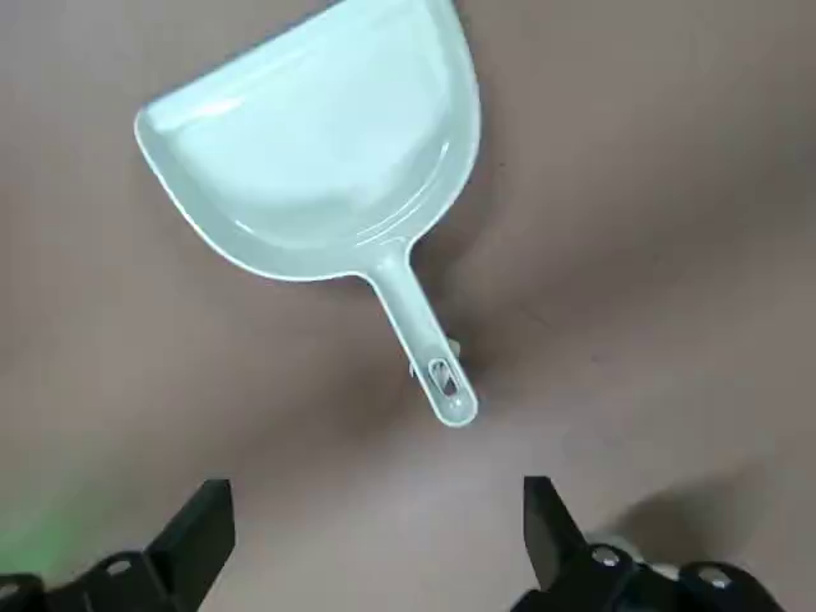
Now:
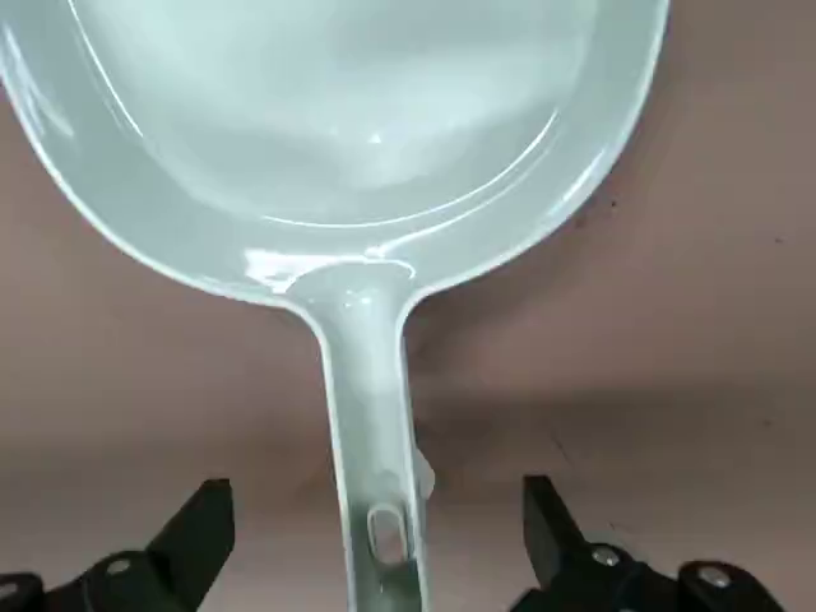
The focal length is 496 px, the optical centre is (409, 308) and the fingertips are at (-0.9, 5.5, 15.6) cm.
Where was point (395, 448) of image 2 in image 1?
[432, 333]
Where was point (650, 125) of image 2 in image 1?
[503, 115]
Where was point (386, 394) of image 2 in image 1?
[418, 307]
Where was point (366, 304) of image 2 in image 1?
[388, 262]
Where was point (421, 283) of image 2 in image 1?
[412, 239]
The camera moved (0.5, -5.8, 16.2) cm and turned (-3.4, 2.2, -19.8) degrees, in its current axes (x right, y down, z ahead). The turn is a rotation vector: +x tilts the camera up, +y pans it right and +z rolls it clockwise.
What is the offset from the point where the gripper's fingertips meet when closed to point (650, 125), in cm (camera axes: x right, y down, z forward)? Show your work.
In image 1: (503, 115)
Lens distortion: small
Corrected for the turn = (503, 115) rotated by (3.4, -2.2, 19.8) degrees = (551, 124)
Parallax in x = 551 − 650 = -99 px
Pixels from centre = 551 − 409 = 142 px
Depth = (focal length × move right − pixels from centre × move ahead) ÷ parallax = (496 × 0.5 − 142 × 16.2) ÷ (-99) = (248 − 2300.4) ÷ (-99) = -2052.4 ÷ (-99) = 20.7 cm
Right of the camera ≈ 10.2 cm
Down from the camera ≈ -7.7 cm
From the fingertips = (right, down, depth) − fingertips = (10.2, -7.7, 20.7) − (-0.9, 5.5, 15.6) = (11.1, -13.2, 5.1) cm
Would the fingertips close on that exact spot? no
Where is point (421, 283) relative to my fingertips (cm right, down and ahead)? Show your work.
In image 1: (412, 239)
Lens distortion: small
Corrected for the turn = (412, 239) rotated by (3.4, -2.2, 19.8) degrees = (422, 211)
Parallax in y = 211 − 283 = -72 px
Pixels from centre = 211 − 308 = -97 px
Depth = (focal length × move down − pixels from centre × move ahead) ÷ parallax = (496 × (-5.8) − (-97) × 16.2) ÷ (-72) = (-2876.8 − (-1571.4)) ÷ (-72) = -1305.4 ÷ (-72) = 18.1 cm
Right of the camera = (x − centre x) × depth ÷ focal length = (421 − 409) × 18.1 ÷ 496 = 0.4 cm
Down from the camera = (y − centre y) × depth ÷ focal length = (283 − 308) × 18.1 ÷ 496 = -0.9 cm
From the fingertips = (right, down, depth) − fingertips = (0.4, -0.9, 18.1) − (-0.9, 5.5, 15.6) = (1.3, -6.4, 2.5) cm
Would the fingertips close on that exact spot? no
